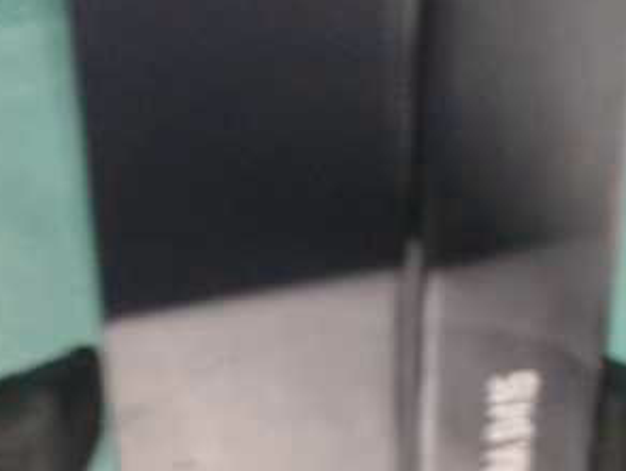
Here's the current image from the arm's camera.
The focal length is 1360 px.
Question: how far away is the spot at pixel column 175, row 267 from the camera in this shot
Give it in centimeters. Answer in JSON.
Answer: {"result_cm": 12.5}

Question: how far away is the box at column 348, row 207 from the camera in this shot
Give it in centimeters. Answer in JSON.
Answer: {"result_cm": 12.4}

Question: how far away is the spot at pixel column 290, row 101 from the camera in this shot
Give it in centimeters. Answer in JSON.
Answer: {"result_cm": 11.9}

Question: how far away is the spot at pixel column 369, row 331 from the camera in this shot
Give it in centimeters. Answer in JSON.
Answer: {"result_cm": 12.9}

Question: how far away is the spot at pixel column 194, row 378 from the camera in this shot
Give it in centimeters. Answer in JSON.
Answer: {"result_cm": 13.0}

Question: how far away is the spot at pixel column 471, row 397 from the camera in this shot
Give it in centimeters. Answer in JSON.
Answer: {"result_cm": 13.3}

